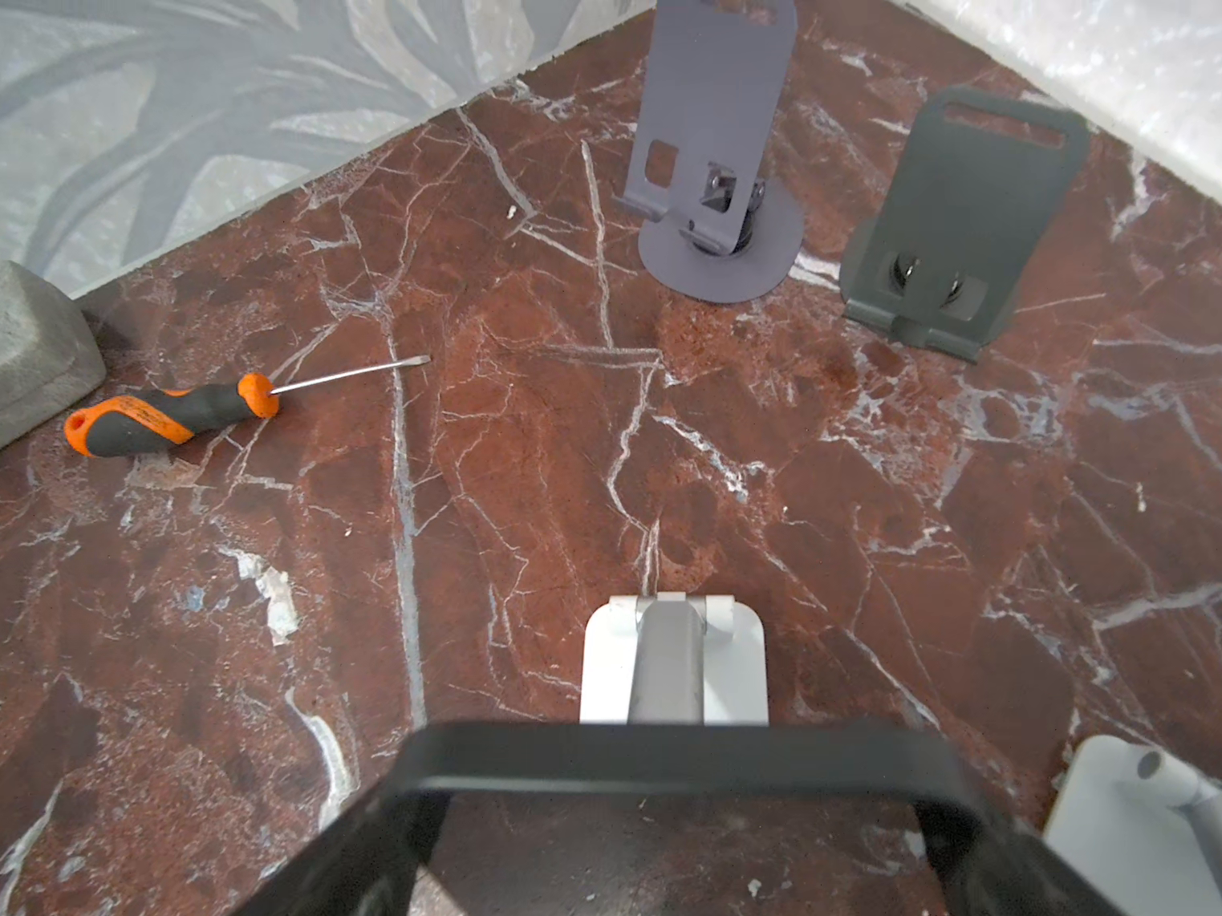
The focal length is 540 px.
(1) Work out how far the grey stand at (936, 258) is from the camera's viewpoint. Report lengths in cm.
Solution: roughly 21.9 centimeters
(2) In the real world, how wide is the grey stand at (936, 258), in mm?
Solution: roughly 58 millimeters
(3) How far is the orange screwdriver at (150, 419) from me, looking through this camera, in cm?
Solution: roughly 23.5 centimeters
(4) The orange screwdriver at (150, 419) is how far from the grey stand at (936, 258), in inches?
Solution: roughly 13.4 inches
